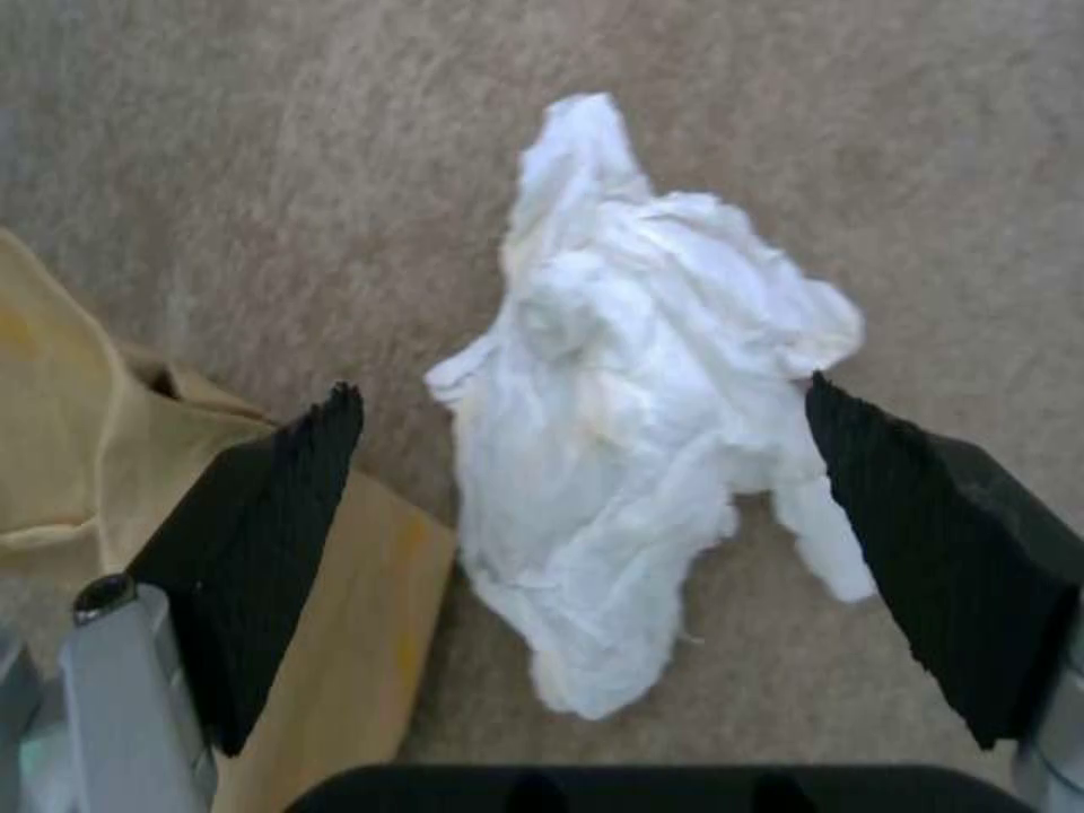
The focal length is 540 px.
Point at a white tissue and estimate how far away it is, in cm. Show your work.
Location: (627, 396)
Edges: (457, 465), (837, 292)
Span in the image = √((837 − 457)² + (465 − 292)²) = 418 px
Physical span ≈ 10.2 cm
Distance = focal length × physical span / span in the image = 540 × 10.2 / 418 = 13.2 cm
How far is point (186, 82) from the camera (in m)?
0.215
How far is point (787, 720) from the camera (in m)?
0.127
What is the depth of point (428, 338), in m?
0.174
